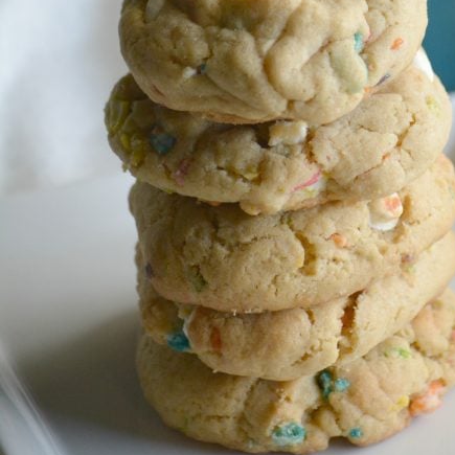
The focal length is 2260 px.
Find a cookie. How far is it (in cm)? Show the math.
Location: (285, 146)
Edges: (121, 156), (446, 139)
Span in the image = sqrt((446 - 121)**2 + (156 - 139)**2) = 325 px
True span ~ 6.4 cm
Distance = focal length * true span / span in the image = 2260 * 6.4 / 325 = 44.5 cm
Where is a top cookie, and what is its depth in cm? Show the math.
Location: (271, 21)
Edges: (119, 31), (426, 10)
Span in the image = sqrt((426 - 119)**2 + (31 - 10)**2) = 308 px
True span ~ 5.9 cm
Distance = focal length * true span / span in the image = 2260 * 5.9 / 308 = 43.3 cm
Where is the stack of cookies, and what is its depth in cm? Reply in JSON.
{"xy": [286, 188], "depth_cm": 44.3}
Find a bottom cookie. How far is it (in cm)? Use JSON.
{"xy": [317, 396], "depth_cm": 47.8}
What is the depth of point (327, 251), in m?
0.456
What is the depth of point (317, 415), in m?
0.477
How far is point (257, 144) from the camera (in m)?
0.446
